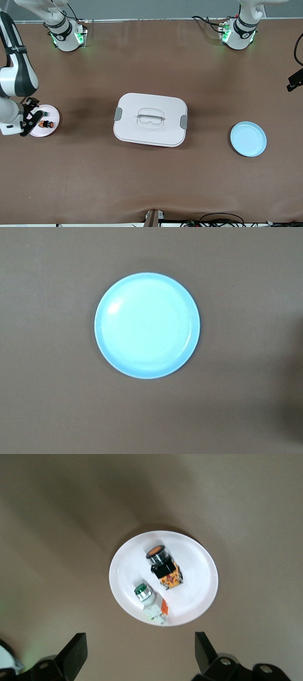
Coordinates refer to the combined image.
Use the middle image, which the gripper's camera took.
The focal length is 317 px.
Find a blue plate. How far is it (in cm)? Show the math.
Pixel: (147, 325)
Opposite edges: (94, 326), (200, 326)
Apparent size = 200 - 94 = 106 px
Physical size ≈ 18.7 cm
Depth = focal length × physical size / apparent size = 317 × 18.7 / 106 = 55.9 cm
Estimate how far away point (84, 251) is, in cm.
55.7
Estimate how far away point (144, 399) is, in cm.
59.3
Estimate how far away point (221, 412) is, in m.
0.60
